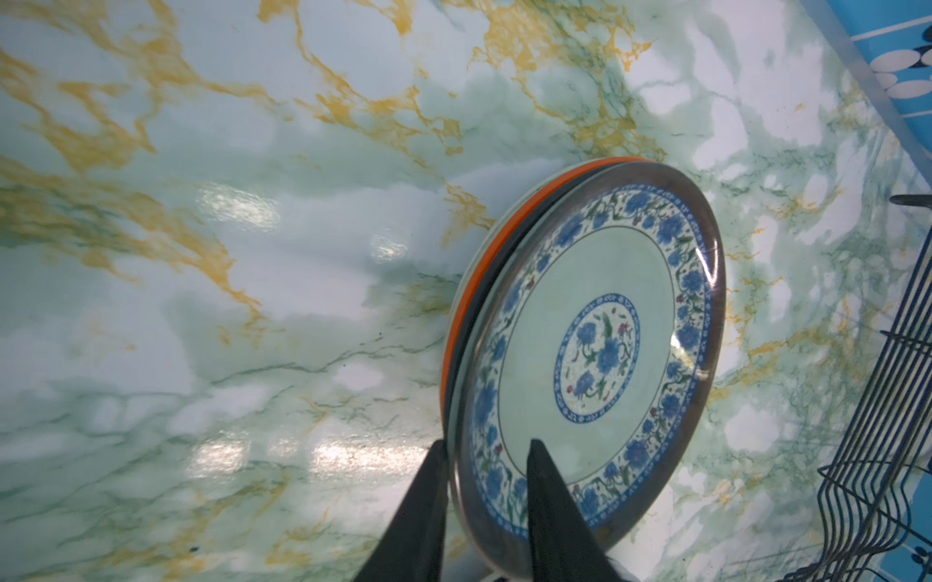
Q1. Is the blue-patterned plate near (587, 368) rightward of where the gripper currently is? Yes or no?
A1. yes

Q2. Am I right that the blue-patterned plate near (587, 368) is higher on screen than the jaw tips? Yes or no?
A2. yes

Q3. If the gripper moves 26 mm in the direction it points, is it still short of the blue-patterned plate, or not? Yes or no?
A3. yes

